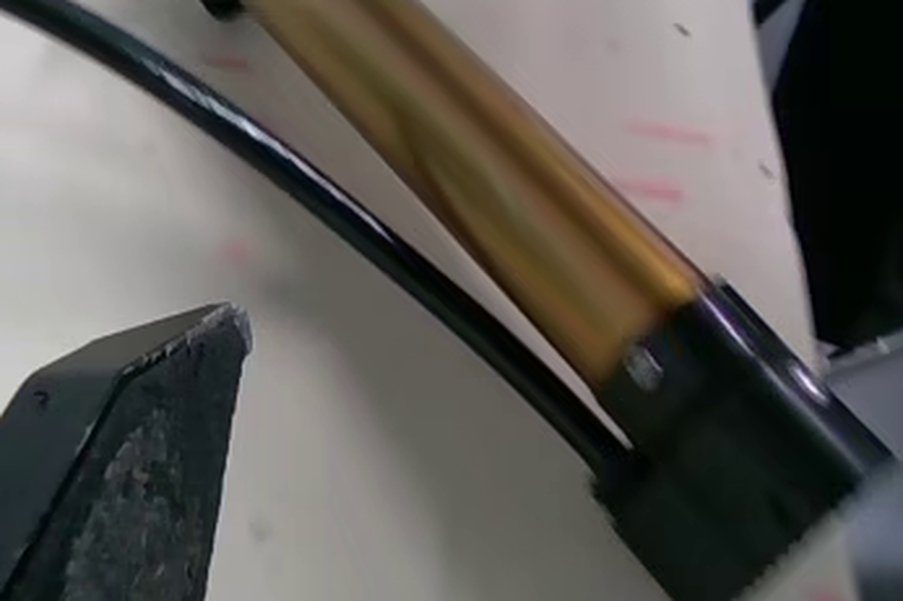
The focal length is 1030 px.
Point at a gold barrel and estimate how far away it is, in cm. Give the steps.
Location: (524, 204)
Edges: (400, 176), (498, 79)
Apparent size = √((498 - 400)² + (176 - 79)²) = 138 px
Actual size ≈ 2.6 cm
Distance from the camera = focal length · actual size / apparent size = 1030 · 2.6 / 138 = 19.4 cm
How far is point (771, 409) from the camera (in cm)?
15.4
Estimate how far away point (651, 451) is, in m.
0.16
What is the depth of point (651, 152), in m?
0.24
